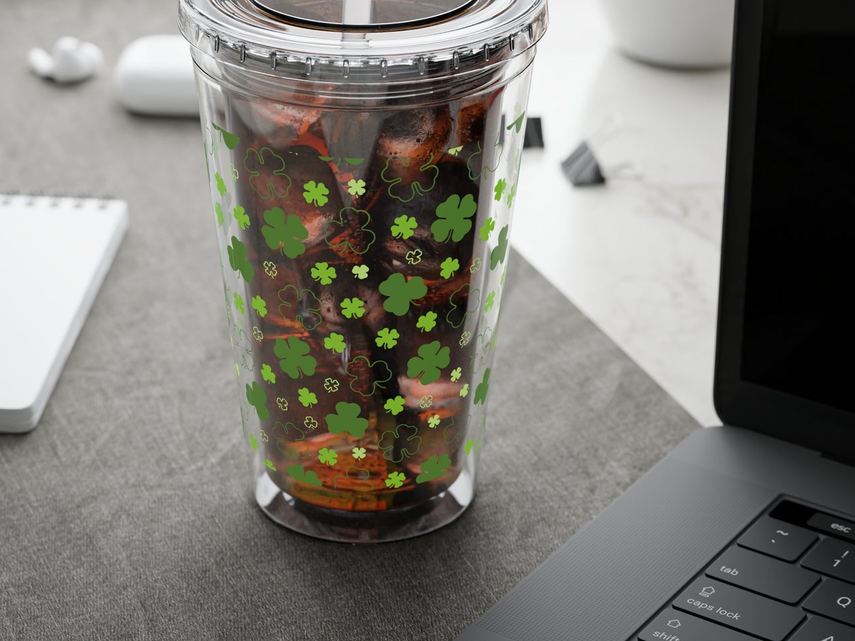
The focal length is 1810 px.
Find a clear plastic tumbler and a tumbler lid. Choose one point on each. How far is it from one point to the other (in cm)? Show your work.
Clear plastic tumbler: pixel (362, 211), depth ≈ 45.4 cm
Tumbler lid: pixel (408, 5), depth ≈ 46.4 cm
Difference across the image ≈ 5.4 cm
Depth difference = 46.4 - 45.4 = 1.0 cm
Total distance = sqrt(difference across the image^2 + depth difference^2) = sqrt(5.4^2 + 1.0^2) = 5.5 cm
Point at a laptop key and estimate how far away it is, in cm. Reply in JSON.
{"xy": [763, 575], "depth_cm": 45.5}
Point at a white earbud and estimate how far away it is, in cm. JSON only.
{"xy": [67, 61], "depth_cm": 78.1}
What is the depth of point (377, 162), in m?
0.450
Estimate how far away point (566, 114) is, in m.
0.761
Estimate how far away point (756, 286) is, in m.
0.501
